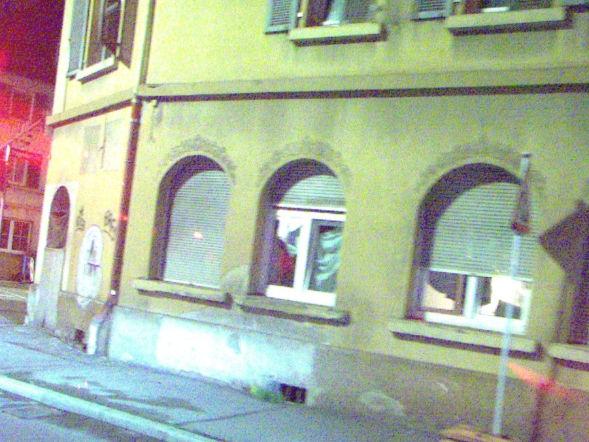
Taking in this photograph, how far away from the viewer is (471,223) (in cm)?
743

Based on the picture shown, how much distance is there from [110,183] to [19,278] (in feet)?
80.9

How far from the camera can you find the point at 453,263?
7.47 metres

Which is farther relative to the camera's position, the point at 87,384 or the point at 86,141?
the point at 86,141

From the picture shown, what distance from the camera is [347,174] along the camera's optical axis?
808cm

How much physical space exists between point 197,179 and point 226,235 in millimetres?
1052

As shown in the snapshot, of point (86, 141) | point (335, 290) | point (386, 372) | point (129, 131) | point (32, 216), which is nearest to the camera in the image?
point (386, 372)

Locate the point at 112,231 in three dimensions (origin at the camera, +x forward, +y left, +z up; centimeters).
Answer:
(1030, 284, -17)

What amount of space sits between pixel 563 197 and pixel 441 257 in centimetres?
152

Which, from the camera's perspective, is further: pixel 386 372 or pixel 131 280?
pixel 131 280

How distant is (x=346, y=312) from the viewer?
7807mm

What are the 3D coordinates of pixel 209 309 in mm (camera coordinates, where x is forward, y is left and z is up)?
(8946, 1177, -1184)

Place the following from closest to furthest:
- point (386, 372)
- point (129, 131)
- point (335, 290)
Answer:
1. point (386, 372)
2. point (335, 290)
3. point (129, 131)

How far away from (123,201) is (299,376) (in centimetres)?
385

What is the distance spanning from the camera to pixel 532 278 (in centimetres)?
702

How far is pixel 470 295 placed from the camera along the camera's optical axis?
7.39 metres

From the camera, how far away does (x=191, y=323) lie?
8.97 metres

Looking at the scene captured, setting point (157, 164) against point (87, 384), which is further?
point (157, 164)

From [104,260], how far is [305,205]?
374 centimetres

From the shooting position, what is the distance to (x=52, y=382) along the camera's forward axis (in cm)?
752

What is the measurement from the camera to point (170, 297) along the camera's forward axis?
9.29 meters

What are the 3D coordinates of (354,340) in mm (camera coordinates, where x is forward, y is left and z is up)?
(7754, -739, -1408)

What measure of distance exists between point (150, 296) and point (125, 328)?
628 millimetres
